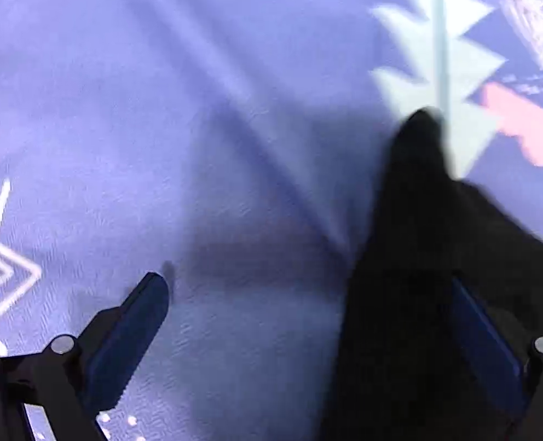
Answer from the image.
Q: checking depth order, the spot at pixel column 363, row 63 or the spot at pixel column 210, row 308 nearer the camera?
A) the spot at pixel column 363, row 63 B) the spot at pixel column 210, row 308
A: B
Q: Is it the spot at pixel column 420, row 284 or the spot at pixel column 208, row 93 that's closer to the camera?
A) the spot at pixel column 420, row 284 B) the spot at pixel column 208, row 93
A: A
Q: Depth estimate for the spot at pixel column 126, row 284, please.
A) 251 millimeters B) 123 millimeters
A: B
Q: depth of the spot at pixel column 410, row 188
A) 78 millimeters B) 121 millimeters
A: B
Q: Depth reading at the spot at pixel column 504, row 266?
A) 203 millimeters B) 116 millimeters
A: B
